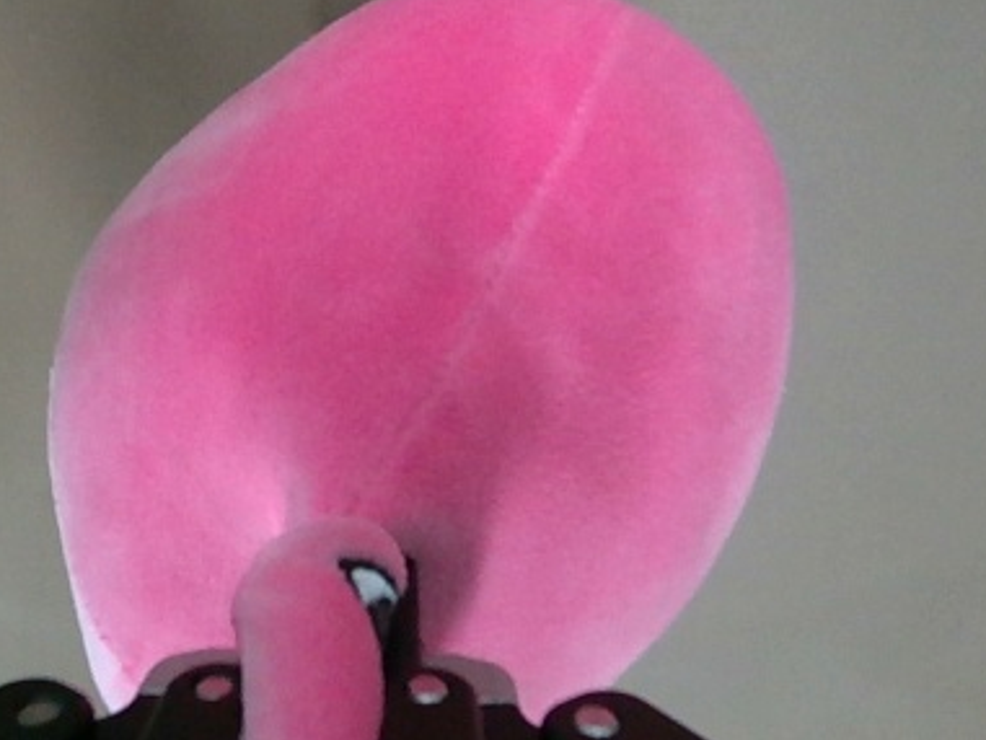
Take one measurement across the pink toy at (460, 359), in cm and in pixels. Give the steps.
True span ≈ 17.6 cm
Opposite edges: (85, 645), (758, 132)
Apparent span = sqrt((758 - 85)^2 + (645 - 132)^2) = 846 px
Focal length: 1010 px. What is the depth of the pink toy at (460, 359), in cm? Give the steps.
Depth = focal length * true span / apparent span = 1010 * 17.6 / 846 = 21.0 cm
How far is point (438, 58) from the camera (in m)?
0.219
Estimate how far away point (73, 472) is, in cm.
19.8
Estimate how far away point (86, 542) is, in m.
0.193
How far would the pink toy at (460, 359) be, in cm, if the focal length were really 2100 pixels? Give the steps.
Depth = focal length * true span / apparent span = 2100 * 17.6 / 846 = 43.7 cm
